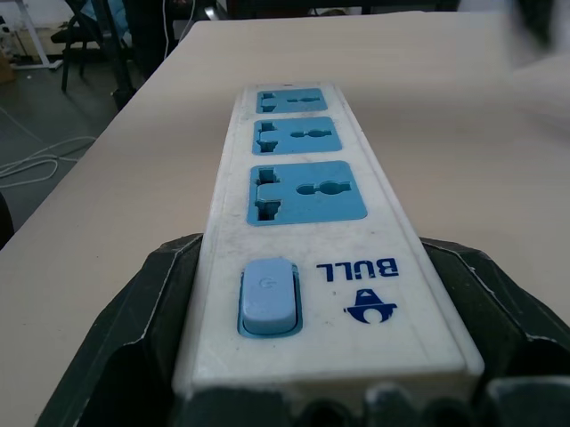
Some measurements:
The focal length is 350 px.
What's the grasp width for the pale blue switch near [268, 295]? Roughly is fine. 0.01 meters
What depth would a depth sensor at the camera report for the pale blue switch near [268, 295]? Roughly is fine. 0.07 meters
